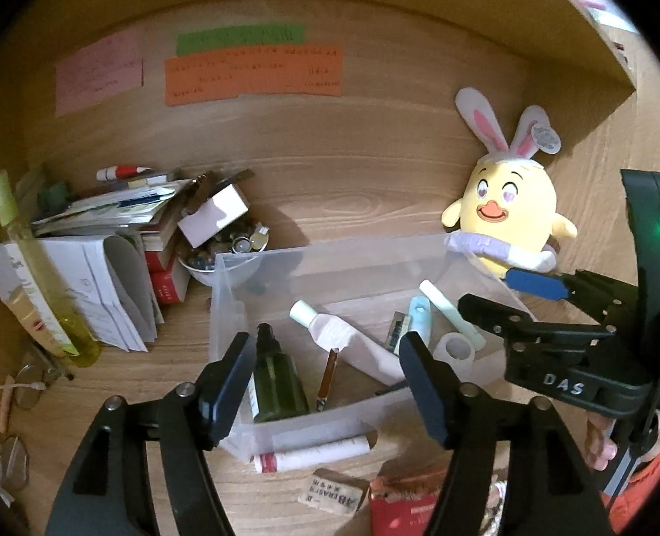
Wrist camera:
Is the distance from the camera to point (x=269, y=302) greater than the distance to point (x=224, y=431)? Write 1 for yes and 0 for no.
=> 1
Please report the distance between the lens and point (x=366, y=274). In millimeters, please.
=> 286 mm
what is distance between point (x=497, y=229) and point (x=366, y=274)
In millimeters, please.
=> 184 mm
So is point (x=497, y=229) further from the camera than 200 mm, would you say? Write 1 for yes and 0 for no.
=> 1
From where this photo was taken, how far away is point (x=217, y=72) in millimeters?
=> 221 mm
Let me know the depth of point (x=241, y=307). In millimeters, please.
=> 259 mm
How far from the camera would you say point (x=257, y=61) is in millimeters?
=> 226 mm
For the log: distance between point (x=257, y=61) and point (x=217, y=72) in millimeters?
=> 47 mm
